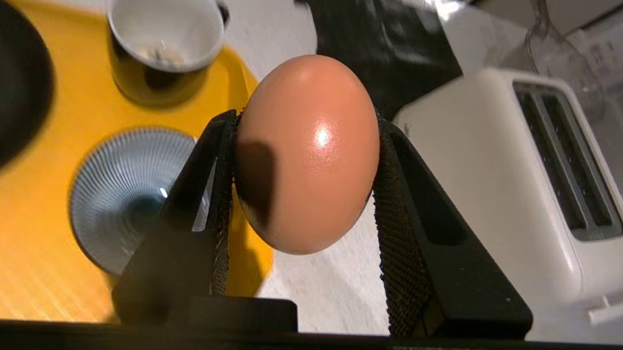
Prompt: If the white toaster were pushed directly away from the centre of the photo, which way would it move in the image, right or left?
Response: right

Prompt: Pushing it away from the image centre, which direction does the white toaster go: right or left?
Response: right

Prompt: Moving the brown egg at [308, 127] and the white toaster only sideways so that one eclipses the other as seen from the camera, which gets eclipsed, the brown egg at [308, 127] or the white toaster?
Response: the white toaster

